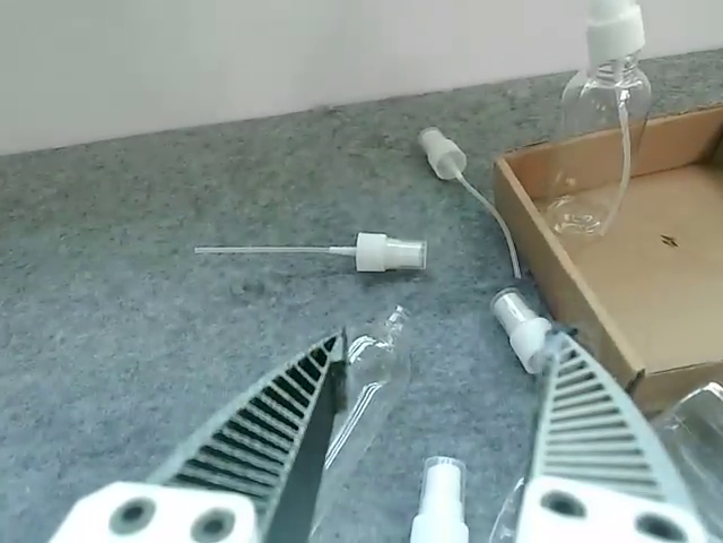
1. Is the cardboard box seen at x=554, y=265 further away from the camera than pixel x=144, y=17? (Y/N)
N.
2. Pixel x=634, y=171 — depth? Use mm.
It's about 326 millimeters away.
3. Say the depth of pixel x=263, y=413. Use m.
That's 0.10 meters.
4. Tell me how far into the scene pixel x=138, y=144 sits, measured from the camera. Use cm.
I'd say 45 centimeters.
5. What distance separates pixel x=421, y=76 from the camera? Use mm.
Pixel x=421, y=76 sits about 432 millimeters away.
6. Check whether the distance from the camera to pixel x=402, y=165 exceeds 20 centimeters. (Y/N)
Y.
